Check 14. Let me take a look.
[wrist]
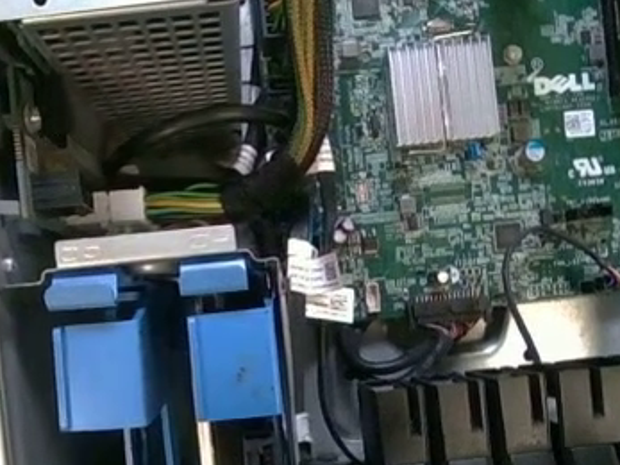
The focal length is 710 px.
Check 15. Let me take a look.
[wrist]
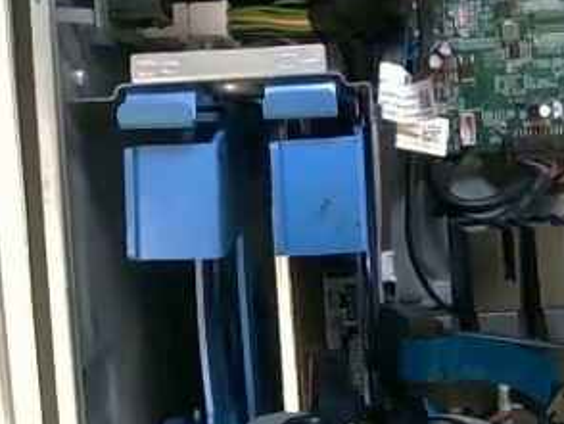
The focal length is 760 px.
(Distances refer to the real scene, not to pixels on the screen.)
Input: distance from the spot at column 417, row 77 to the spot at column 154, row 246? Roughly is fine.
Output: 117 mm
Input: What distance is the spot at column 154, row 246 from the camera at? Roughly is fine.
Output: 175 mm
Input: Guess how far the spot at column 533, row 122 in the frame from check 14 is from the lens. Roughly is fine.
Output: 328 mm
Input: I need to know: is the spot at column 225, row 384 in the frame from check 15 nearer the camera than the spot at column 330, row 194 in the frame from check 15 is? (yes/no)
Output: No
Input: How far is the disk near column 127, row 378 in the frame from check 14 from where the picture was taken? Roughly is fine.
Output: 166 mm
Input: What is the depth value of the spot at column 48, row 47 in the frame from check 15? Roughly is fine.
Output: 158 mm
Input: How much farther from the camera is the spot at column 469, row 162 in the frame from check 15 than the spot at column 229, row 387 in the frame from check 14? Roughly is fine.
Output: 142 mm
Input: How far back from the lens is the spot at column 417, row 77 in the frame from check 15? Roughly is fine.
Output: 249 mm
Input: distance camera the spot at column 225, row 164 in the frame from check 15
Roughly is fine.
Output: 181 mm
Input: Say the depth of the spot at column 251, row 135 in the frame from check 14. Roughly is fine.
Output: 321 mm
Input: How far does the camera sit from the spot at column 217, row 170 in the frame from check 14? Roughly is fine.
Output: 314 mm
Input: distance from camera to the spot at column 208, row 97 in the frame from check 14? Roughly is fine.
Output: 243 mm
